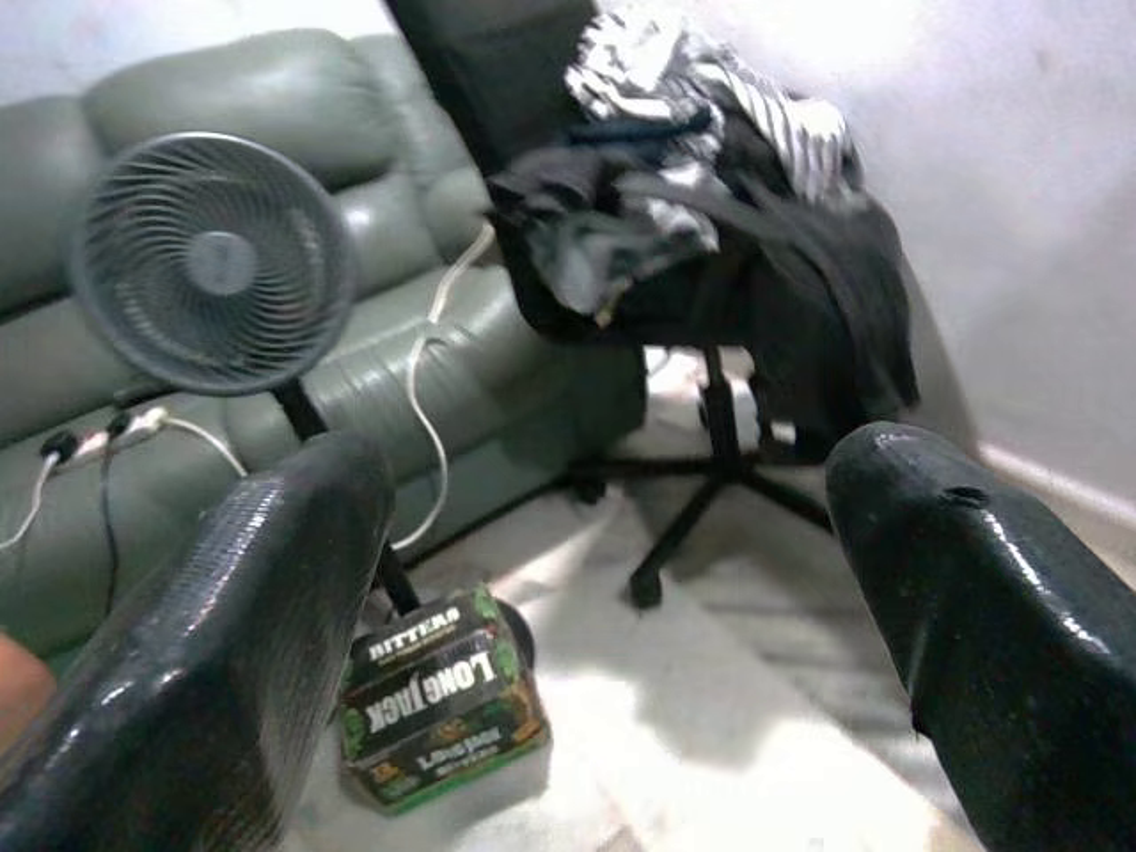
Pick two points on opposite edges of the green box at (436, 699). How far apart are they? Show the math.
True span: about 21.5 cm
Edges: (399, 619), (472, 777)
Span in pixels = sqrt((472 - 399)^2 + (777 - 619)^2) = 174 px
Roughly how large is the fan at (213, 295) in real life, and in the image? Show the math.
True span: about 23.4 cm
Edges: (179, 387), (269, 150)
Span in pixels = sqrt((269 - 179)^2 + (387 - 150)^2) = 254 px
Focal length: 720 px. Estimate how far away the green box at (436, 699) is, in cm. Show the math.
Depth = focal length * true span / span in pixels = 720 * 21.5 / 174 = 89.0 cm
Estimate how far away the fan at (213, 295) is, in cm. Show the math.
Depth = focal length * true span / span in pixels = 720 * 23.4 / 254 = 66.3 cm
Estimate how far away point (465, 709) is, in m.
0.835
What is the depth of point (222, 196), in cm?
65.3
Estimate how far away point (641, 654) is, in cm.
103.7
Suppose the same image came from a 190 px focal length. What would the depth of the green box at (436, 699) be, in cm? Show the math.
Depth = focal length * true span / span in pixels = 190 * 21.5 / 174 = 23.5 cm
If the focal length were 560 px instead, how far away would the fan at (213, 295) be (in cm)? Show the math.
Depth = focal length * true span / span in pixels = 560 * 23.4 / 254 = 51.6 cm
